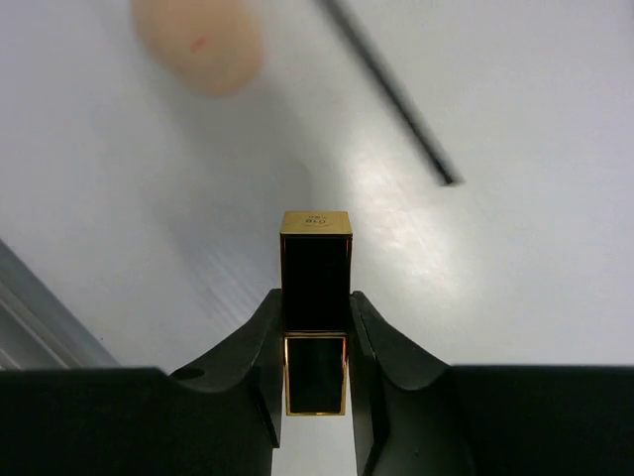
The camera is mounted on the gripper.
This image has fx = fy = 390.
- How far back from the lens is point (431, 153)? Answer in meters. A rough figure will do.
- Estimated at 0.18 m.
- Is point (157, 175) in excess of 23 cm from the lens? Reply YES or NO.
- NO
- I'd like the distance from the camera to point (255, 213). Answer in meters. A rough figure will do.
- Point (255, 213) sits about 0.19 m away.
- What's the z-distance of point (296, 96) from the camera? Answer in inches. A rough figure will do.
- It's 7 in away.
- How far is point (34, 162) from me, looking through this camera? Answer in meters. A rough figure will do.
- Approximately 0.18 m.
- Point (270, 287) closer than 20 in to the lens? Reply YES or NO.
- YES
